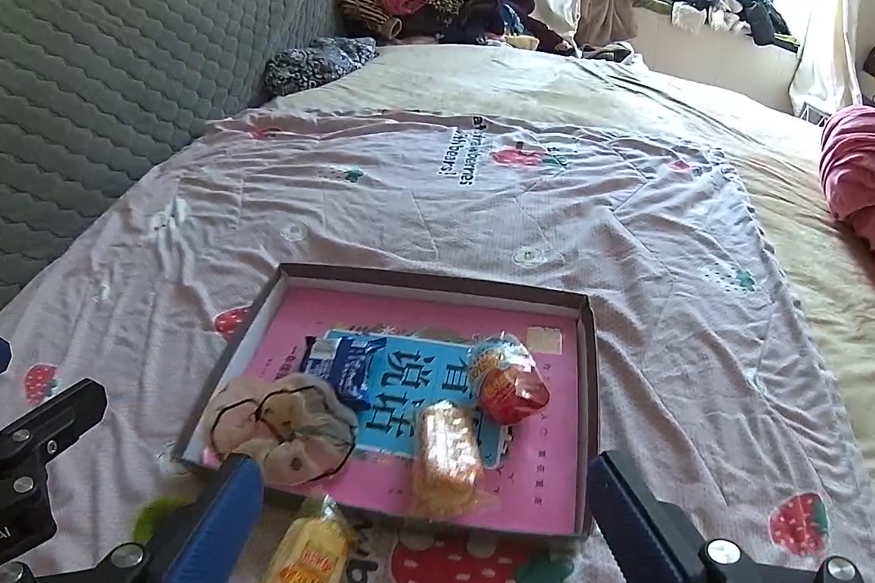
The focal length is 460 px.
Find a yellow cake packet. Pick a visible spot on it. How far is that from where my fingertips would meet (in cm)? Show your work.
Where the fingertips would meet: pixel (432, 458), depth ≈ 12.9 cm
Yellow cake packet: pixel (448, 456), depth ≈ 28.5 cm
Forward = object depth - fingertip depth = 28.5 - 12.9 = 15.6 cm
Right of the fingertips ≈ 1.1 cm
Down from the fingertips ≈ 4.2 cm
Straight-line distance = √(forward² + right² + down²) = √(15.6² + 1.1² + 4.2²) = 16.2 cm
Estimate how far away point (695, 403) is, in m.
0.349
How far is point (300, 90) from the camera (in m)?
1.031
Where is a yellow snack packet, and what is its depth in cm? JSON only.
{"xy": [304, 573], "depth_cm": 24.1}
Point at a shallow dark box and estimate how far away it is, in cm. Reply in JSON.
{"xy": [590, 407], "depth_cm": 33.6}
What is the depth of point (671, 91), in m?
1.025
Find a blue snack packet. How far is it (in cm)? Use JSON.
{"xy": [349, 369], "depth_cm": 35.9}
